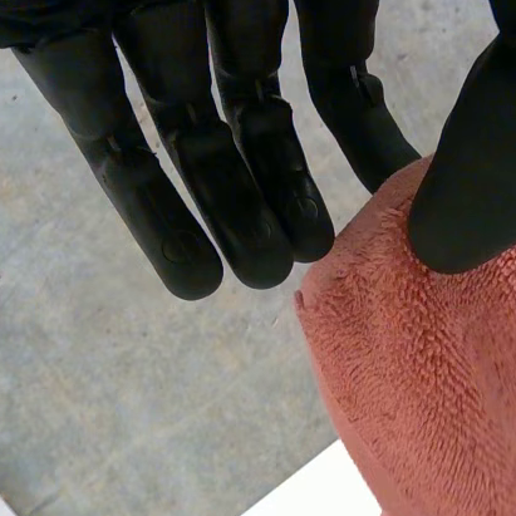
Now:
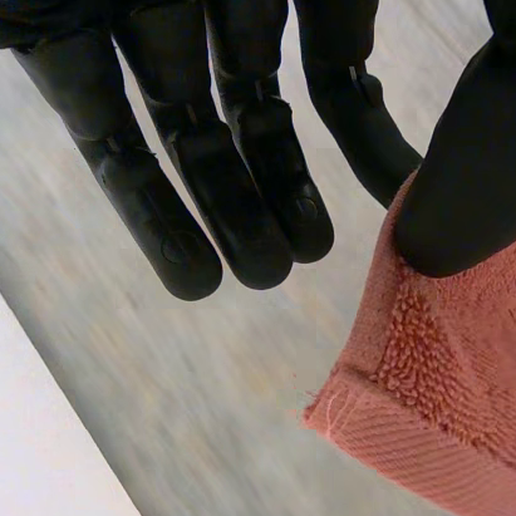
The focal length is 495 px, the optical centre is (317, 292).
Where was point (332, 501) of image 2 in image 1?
[87, 321]
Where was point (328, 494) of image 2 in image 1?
[83, 314]
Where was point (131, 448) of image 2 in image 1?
out of view
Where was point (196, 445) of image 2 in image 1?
out of view
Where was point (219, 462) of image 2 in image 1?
out of view
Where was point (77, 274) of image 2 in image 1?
out of view
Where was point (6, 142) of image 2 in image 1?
out of view
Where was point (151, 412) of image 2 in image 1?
out of view
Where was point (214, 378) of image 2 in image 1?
out of view
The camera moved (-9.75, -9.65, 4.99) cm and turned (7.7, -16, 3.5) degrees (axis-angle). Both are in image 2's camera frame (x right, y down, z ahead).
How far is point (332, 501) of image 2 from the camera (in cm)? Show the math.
Same point in image 1: (87, 321)
Lens distortion: small
Corrected for the turn = (87, 321) rotated by (-7.7, 16, -3.5) degrees = (241, 393)
Parallax in y = 393 - 501 = -108 px
Pixels from centre = 393 - 292 = 101 px
Depth = (focal length × move down - pixels from centre × move ahead) / parallax = (495 × (-9.65) - 101 × 4.99) / (-108) = (-4776.75 - 503.99) / (-108) = -5280.74 / (-108) = 48.9 cm
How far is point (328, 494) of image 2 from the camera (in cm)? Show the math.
Same point in image 1: (83, 314)
Lens distortion: small
Corrected for the turn = (83, 314) rotated by (-7.7, 16, -3.5) degrees = (237, 386)
Parallax in y = 386 - 494 = -108 px
Pixels from centre = 386 - 292 = 94 px
Depth = (focal length × move down - pixels from centre × move ahead) / parallax = (495 × (-9.65) - 94 × 4.99) / (-108) = (-4776.75 - 469.06) / (-108) = -5245.81 / (-108) = 48.6 cm
